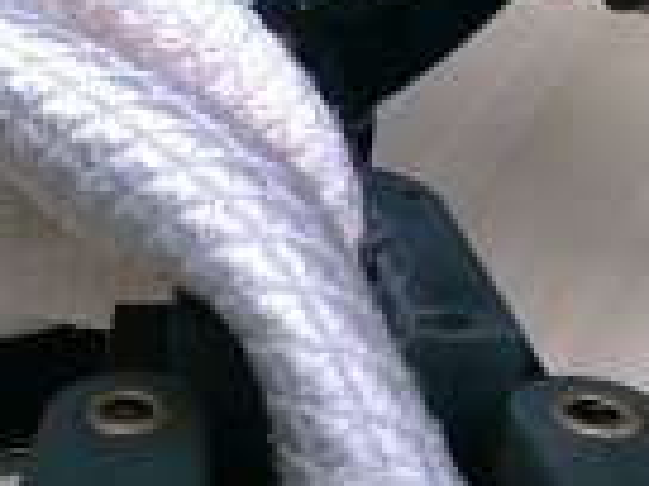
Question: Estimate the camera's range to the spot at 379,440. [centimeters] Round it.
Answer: About 7 cm from the camera.

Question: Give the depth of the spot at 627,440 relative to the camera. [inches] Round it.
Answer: Around 3 in.

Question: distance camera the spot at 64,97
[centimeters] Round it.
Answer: I'd estimate 8 cm.

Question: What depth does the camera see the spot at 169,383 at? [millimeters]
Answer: Roughly 78 mm from the viewpoint.

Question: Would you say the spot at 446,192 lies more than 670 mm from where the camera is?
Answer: No

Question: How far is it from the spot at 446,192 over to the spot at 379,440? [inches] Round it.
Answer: The distance is about 12 in.

